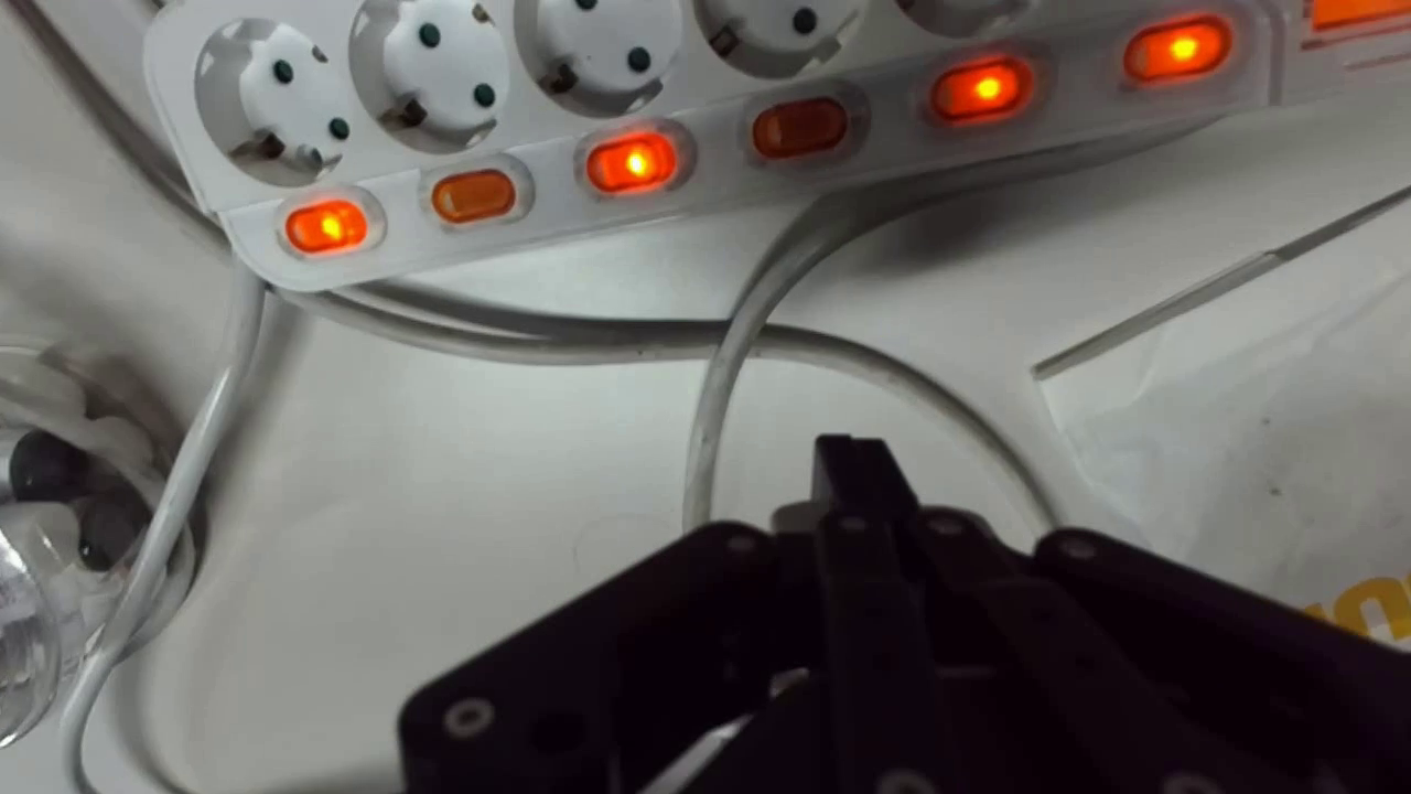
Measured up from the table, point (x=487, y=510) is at 0.0 cm.
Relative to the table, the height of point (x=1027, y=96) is 4.6 cm.
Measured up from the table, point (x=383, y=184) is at 3.8 cm.
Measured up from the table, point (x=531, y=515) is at 0.0 cm.
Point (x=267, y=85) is 2.3 cm above the table.
